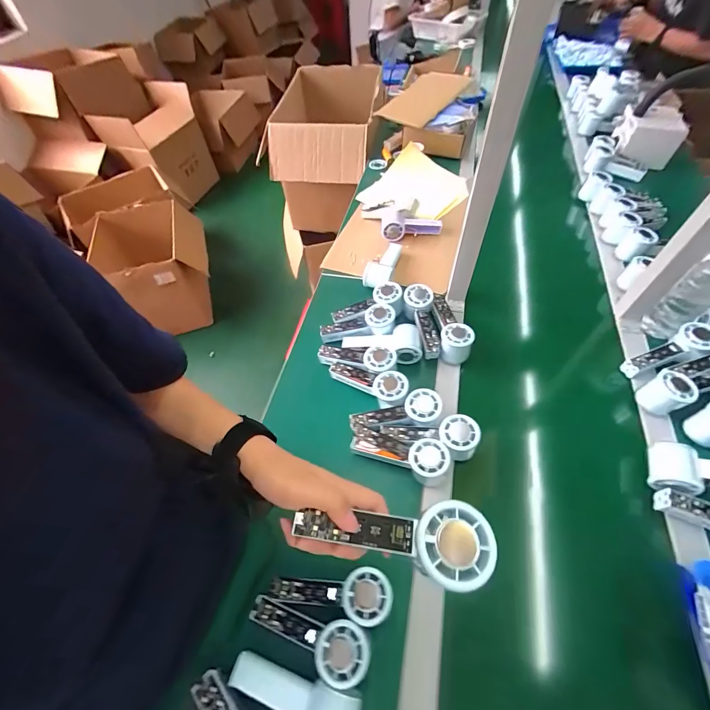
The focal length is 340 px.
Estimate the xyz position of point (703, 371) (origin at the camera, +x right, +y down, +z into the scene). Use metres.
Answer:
(0.594, 0.027, 0.573)

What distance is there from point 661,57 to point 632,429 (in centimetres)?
185.3

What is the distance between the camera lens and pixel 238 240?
193.0 centimetres

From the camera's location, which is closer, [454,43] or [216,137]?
[454,43]

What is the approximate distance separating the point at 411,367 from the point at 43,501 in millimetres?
551

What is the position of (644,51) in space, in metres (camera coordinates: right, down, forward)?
(1.264, -1.323, 1.470)

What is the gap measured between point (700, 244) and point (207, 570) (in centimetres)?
87.4

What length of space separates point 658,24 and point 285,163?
170.6 centimetres

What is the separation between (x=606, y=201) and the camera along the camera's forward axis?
2.786 ft

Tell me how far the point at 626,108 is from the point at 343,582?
4.648ft

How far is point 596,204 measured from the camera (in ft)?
2.898

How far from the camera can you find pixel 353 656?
1.229 ft

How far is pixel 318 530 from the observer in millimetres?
265

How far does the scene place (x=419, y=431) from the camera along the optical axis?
537 mm

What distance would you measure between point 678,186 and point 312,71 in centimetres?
128.5

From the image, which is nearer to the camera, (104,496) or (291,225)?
(104,496)

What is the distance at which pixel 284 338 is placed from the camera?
1.840 m

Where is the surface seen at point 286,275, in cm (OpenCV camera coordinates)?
(-37.2, -43.1, 184.0)

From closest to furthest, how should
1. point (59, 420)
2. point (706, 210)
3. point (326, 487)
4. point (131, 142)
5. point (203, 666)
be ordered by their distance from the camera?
1. point (59, 420)
2. point (326, 487)
3. point (203, 666)
4. point (706, 210)
5. point (131, 142)

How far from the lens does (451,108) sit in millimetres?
1018

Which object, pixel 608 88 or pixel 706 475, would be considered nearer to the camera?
pixel 706 475

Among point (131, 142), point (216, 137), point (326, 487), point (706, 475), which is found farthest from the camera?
point (216, 137)

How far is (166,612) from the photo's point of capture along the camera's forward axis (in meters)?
0.394
